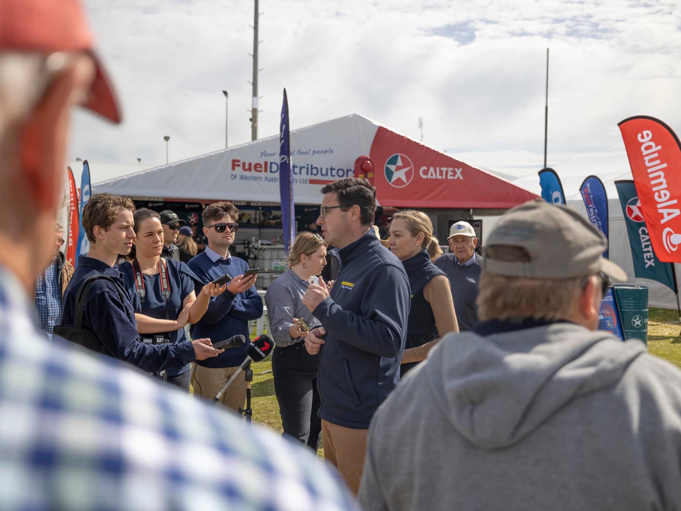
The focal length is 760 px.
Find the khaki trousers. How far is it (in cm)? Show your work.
Position in the image: (345, 452)
Endpoints: (336, 424), (359, 490)
Apparent size = sqrt((359 - 336)**2 + (490 - 424)**2) = 70 px
Physical size ~ 25.4 cm
Depth = focal length * physical size / apparent size = 760 * 25.4 / 70 = 275.8 cm
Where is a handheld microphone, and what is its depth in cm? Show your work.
Position in the image: (254, 356)
Endpoints: (213, 402), (270, 337)
Apparent size = sqrt((270 - 213)**2 + (402 - 337)**2) = 86 px
Physical size ~ 39.4 cm
Depth = focal length * physical size / apparent size = 760 * 39.4 / 86 = 348.2 cm
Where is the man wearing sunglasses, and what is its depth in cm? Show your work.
Position in the image: (223, 305)
Endpoints: (223, 201), (224, 405)
Apparent size = sqrt((224 - 223)**2 + (405 - 201)**2) = 204 px
Physical size ~ 101.5 cm
Depth = focal length * physical size / apparent size = 760 * 101.5 / 204 = 378.1 cm
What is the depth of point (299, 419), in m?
3.426
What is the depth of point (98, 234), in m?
3.024
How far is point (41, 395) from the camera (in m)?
1.257
